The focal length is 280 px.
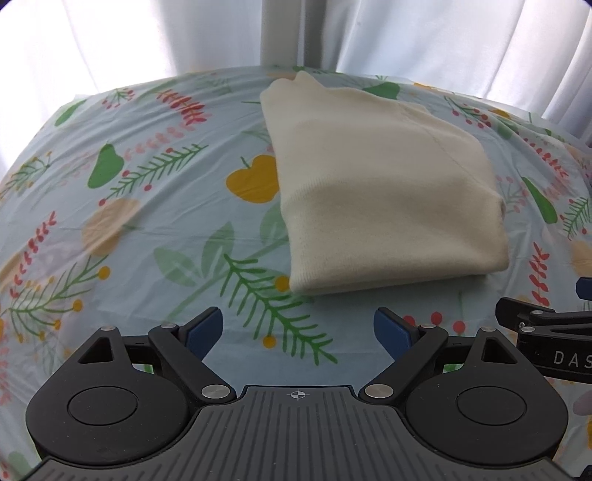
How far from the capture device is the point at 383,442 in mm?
44

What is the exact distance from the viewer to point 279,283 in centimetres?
22.0

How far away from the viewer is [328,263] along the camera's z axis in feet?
0.624

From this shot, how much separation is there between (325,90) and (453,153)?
177mm

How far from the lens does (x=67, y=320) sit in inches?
7.46

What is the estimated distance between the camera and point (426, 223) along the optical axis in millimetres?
206

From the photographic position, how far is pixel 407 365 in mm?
71

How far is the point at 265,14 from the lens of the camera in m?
0.323

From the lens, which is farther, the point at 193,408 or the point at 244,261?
the point at 244,261

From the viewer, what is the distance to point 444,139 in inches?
9.84

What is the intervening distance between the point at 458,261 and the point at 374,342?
93mm

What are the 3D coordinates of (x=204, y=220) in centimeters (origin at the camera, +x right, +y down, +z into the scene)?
(-8.6, -2.3, 25.0)

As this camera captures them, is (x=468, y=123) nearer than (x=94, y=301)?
No

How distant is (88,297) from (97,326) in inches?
1.29

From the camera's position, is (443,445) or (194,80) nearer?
(443,445)

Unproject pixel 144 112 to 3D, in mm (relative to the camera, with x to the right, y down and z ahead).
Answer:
(-235, -205, 345)

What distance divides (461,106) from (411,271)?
370 millimetres

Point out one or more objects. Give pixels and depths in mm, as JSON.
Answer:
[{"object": "floral tablecloth", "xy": [148, 222], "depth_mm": 248}, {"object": "cream knit sweater", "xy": [377, 192], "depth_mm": 210}]
